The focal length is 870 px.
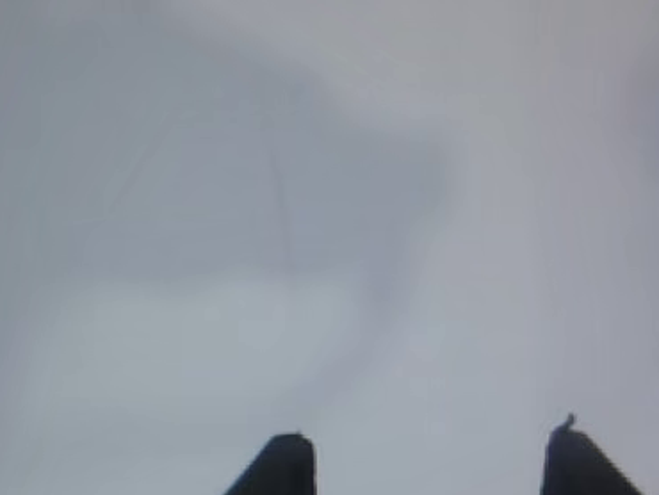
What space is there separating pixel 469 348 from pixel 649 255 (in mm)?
60

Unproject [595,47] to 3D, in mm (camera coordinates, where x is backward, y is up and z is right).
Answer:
(-252, 59, 78)

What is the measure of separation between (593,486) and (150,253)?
7.68 inches

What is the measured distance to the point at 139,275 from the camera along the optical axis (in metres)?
0.273

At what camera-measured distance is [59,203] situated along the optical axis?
275 millimetres

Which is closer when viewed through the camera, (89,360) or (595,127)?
(595,127)

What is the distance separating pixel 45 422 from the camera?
27.9 cm

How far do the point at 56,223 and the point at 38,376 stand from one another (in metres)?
0.047

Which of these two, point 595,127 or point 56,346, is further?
point 56,346

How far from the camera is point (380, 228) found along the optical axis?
26.3 centimetres

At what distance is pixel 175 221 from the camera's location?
0.271m

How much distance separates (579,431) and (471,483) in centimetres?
3.7

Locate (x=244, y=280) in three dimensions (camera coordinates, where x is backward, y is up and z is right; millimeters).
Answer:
(-269, -10, -25)

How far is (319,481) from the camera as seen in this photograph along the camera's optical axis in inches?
10.59

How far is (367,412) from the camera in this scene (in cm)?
26.6

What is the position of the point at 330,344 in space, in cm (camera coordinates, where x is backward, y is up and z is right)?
(-26.7, -3.0, 0.0)

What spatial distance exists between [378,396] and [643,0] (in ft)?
0.461

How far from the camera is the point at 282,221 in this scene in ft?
0.874

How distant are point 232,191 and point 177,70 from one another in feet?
0.129

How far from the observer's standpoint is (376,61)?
260mm
